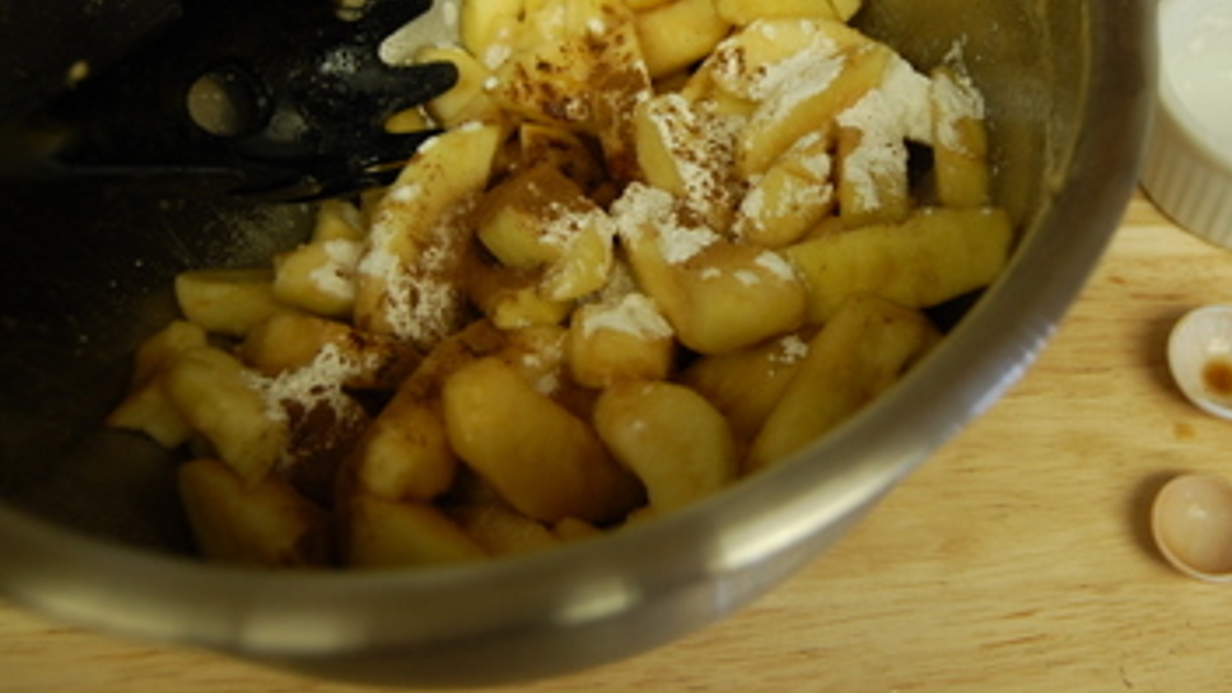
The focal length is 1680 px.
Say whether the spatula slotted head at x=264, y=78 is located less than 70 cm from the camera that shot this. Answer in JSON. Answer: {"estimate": true}
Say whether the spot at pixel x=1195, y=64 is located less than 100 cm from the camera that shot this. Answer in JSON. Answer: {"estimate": true}
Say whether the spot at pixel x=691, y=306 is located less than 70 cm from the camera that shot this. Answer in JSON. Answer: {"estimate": true}
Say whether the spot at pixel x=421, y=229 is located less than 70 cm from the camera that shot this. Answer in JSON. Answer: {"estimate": true}
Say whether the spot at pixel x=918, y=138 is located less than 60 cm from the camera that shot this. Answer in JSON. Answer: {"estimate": true}
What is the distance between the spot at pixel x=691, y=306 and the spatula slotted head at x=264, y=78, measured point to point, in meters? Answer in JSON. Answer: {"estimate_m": 0.135}
